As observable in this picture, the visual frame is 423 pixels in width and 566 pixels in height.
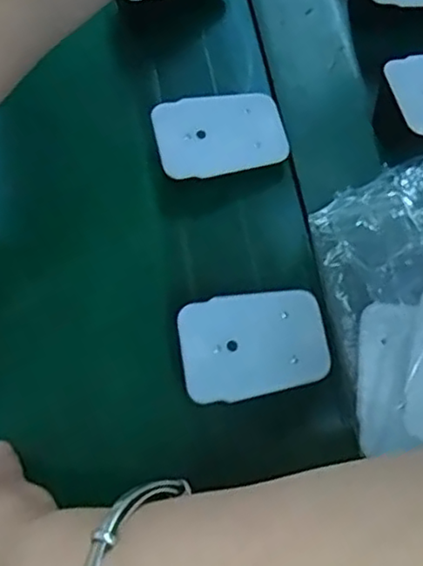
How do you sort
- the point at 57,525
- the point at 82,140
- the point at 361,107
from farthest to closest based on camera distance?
the point at 82,140 > the point at 361,107 > the point at 57,525

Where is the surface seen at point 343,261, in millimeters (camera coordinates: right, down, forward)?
(68, -12, 324)

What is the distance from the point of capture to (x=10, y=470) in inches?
12.12

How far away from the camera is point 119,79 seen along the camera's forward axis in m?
0.381

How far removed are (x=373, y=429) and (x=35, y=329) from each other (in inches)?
7.88

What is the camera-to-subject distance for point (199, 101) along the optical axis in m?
0.331

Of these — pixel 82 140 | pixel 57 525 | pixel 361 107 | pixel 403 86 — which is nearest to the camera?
pixel 57 525

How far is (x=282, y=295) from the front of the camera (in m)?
0.315

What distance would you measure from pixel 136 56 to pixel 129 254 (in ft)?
0.411

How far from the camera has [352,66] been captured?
1.141 ft

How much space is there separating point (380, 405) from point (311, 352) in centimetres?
3.9

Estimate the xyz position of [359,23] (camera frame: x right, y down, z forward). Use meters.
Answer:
(0.090, -0.156, 0.357)

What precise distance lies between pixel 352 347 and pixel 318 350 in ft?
0.064

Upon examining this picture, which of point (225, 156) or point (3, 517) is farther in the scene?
point (225, 156)

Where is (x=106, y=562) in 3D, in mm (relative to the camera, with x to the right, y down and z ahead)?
(-29, 77, 203)

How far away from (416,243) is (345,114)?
0.284 feet

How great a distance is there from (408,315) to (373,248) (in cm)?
3.6

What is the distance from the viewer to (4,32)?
223 mm

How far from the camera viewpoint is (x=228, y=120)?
33.0 centimetres

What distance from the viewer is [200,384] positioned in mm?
299

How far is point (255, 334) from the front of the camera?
309 mm

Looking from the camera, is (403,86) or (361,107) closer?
(403,86)

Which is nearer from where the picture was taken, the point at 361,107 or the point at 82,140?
the point at 361,107
